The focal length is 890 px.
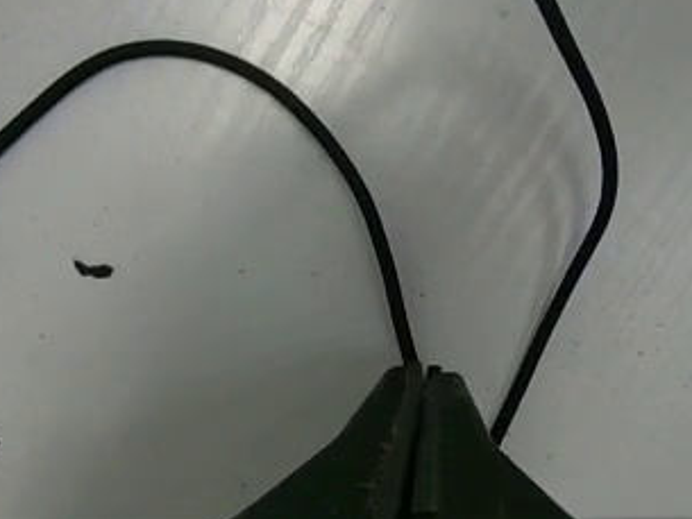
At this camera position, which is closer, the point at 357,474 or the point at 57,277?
the point at 357,474

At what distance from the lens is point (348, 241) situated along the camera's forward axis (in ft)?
0.499

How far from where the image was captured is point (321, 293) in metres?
0.153

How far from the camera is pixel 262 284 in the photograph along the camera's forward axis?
15.2cm

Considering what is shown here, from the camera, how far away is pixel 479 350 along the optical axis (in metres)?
0.155

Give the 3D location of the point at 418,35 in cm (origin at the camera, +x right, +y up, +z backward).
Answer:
(1.2, 3.8, -14.9)

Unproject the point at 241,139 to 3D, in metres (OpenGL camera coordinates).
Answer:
(-0.017, 0.020, -0.149)

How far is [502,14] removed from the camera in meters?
0.150

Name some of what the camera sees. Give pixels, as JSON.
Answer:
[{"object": "cable", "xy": [364, 191]}]

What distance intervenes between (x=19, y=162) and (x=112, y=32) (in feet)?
0.083

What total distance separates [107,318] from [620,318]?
0.088 metres

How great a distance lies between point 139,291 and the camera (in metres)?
0.151

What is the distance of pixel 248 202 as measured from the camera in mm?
151

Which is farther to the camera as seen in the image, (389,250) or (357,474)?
(389,250)

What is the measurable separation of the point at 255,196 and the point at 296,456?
0.148 ft

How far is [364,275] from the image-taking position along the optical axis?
0.153 meters

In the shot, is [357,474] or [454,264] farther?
[454,264]

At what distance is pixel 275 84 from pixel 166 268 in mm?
35
